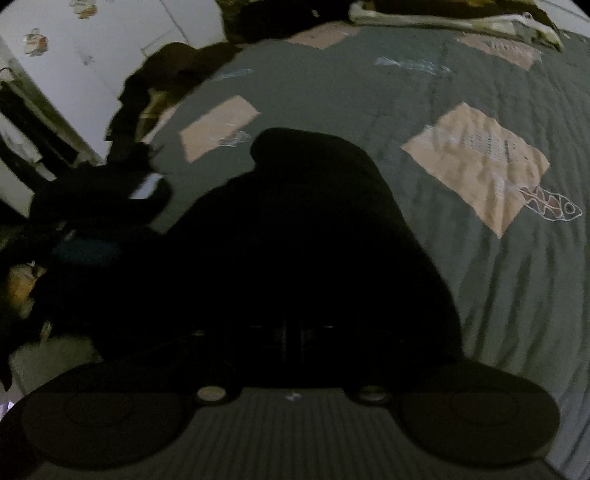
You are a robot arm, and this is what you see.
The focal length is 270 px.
viewer distance to the point at column 180, row 127 (m): 0.641
the point at column 274, row 118 depth from viewpoint (m): 0.486
lens-to-point at column 472, row 72 distance (m): 0.383
the point at column 460, row 136–the point at column 472, row 72 distance (m): 0.244
estimated depth of the point at column 466, row 252 (m): 0.245
the point at column 180, row 127–the point at column 274, row 118 distance (m): 0.317
dist the point at column 280, row 124 to the point at column 466, row 252 (m): 0.378
depth separation the point at column 460, row 136 to the point at column 280, row 124 (m): 0.148
